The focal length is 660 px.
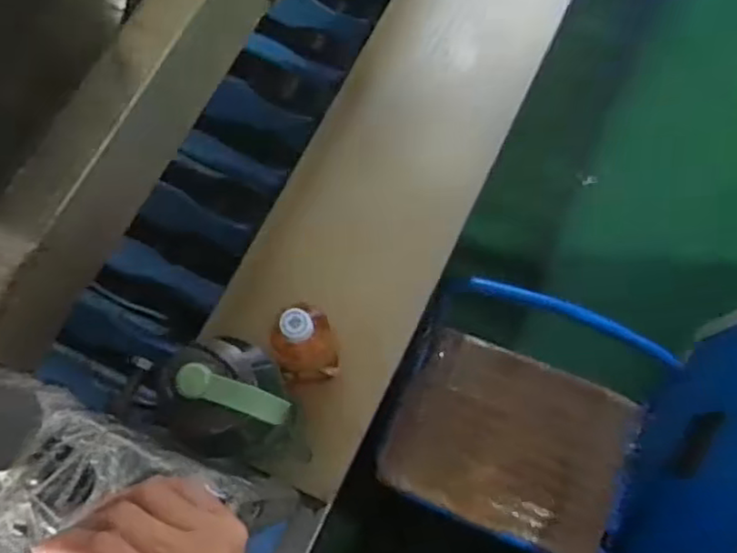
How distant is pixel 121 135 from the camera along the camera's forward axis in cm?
46.6

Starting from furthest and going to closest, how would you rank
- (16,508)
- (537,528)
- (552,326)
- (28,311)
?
1. (552,326)
2. (537,528)
3. (28,311)
4. (16,508)

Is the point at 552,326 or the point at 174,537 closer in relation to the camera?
the point at 174,537

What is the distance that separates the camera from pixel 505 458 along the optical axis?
979 millimetres

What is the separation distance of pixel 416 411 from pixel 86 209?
0.657 metres

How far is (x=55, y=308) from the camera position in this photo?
1.566 ft

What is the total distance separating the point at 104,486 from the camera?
382 mm

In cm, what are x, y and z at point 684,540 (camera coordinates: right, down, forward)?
(42.2, 35.2, 87.2)

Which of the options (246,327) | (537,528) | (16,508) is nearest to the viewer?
(16,508)

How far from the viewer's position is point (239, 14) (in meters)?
0.556

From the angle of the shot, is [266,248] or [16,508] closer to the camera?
[16,508]

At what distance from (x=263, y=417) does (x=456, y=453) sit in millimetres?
562

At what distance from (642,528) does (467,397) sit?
30.3 cm

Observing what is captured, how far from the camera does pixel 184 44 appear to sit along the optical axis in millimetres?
497

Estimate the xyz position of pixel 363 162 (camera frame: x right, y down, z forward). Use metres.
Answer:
(-0.007, -0.152, 0.879)

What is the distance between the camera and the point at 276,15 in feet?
3.666

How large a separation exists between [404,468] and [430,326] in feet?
0.738

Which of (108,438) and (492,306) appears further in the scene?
(492,306)

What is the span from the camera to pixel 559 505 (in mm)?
956

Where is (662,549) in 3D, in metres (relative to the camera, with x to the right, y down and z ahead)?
(0.408, 0.378, 0.904)

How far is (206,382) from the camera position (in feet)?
1.588

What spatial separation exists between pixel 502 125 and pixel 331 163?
9.45 inches

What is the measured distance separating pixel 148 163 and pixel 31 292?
132mm
